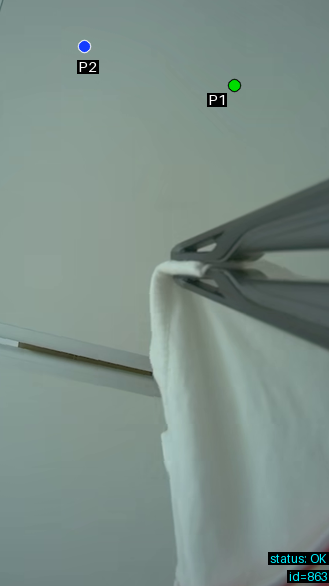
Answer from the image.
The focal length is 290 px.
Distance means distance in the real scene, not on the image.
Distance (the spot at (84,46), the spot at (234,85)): 13.7 in
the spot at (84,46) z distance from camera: 23.3 in
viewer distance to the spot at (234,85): 23.3 in
